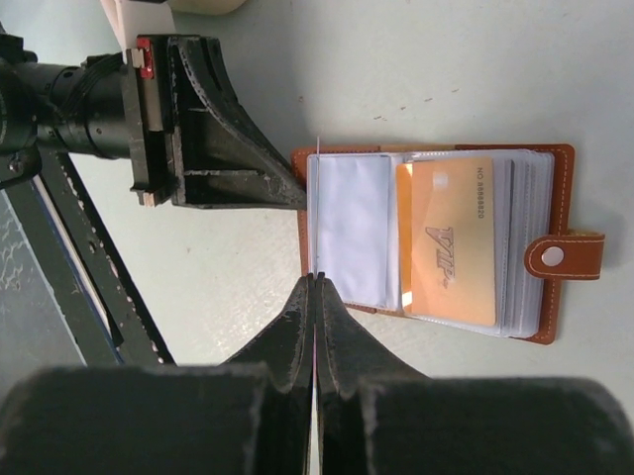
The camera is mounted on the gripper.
[INFO] farther from lens, point 60,225 or point 528,143: Point 60,225.
[INFO] depth to point 3,91: 0.223m.
[INFO] further back: point 219,22 or point 27,358: Point 27,358.
[INFO] measured depth of point 551,398: 0.032m.
[INFO] point 3,91–point 27,358 distance: 0.448m.
[INFO] point 415,174 depth (from camera): 0.228m.
[INFO] point-to-point distance point 528,143–point 219,22: 0.228m.
[INFO] d(point 60,225, point 551,398): 0.519m.
